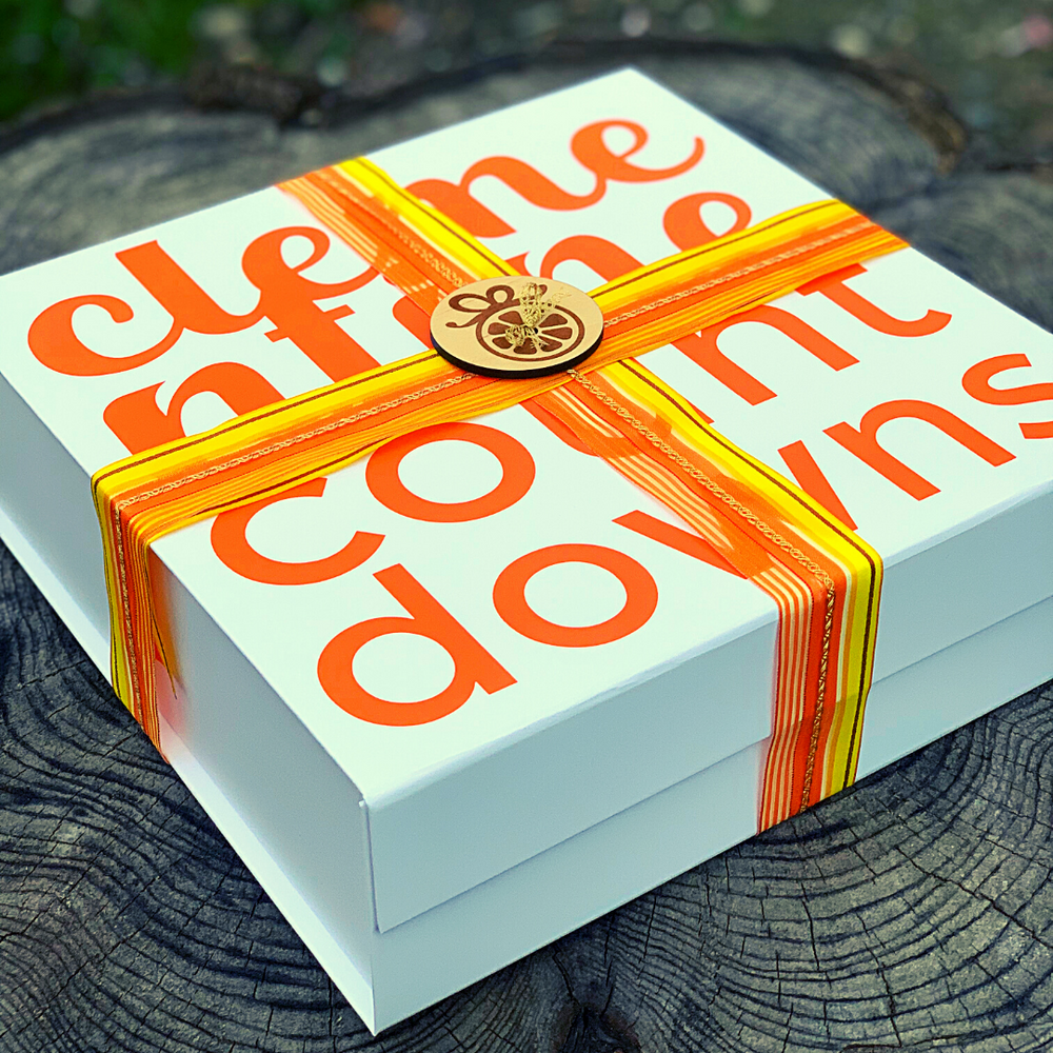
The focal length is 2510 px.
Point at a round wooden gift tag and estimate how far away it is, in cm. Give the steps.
Position in the image: (516, 328)
Edges: (432, 328), (602, 325)
Span in pixels = sqrt((602 - 432)^2 + (328 - 325)^2) = 170 px
Real span: about 5.4 cm
Distance from the camera = focal length * real span / span in pixels = 2510 * 5.4 / 170 = 79.7 cm
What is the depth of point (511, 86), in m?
1.064
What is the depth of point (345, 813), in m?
0.677
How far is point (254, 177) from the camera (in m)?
1.011
